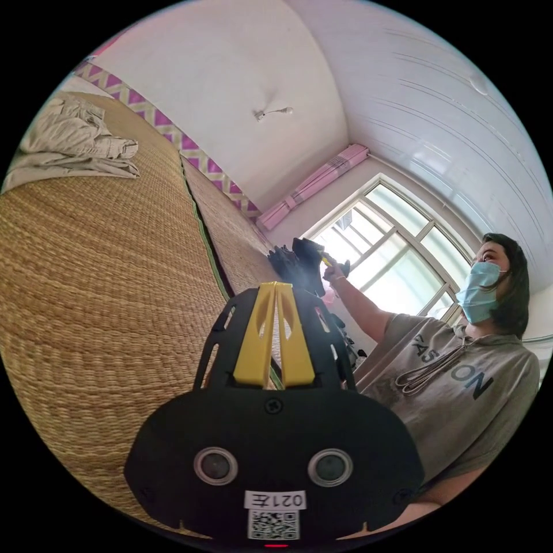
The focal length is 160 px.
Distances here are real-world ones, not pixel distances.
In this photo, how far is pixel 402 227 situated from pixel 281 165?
2.028 metres

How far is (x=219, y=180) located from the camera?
1.843m

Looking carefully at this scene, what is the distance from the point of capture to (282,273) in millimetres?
1072

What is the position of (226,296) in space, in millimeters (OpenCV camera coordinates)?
(-123, 34, 361)

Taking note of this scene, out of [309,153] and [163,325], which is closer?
[163,325]

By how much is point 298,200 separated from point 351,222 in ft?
3.008

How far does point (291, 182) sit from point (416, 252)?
221.0cm

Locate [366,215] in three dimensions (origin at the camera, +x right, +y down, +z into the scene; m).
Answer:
(1.376, -1.055, 2.236)

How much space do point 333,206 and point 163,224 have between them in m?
2.436

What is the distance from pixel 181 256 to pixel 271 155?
2.351 m

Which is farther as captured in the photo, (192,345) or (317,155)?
(317,155)

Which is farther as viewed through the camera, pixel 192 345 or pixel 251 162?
pixel 251 162

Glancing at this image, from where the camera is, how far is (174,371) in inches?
5.77

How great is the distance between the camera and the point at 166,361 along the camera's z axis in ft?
0.480

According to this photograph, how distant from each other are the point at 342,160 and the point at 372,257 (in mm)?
1655

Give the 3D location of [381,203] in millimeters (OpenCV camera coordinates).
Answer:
(1614, -1254, 2115)

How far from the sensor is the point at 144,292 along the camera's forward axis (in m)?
0.176

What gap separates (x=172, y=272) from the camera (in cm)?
25.5

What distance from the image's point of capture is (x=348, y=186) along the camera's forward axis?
2.176m

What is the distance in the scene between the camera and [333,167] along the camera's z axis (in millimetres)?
2139

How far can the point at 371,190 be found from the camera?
218.9 cm
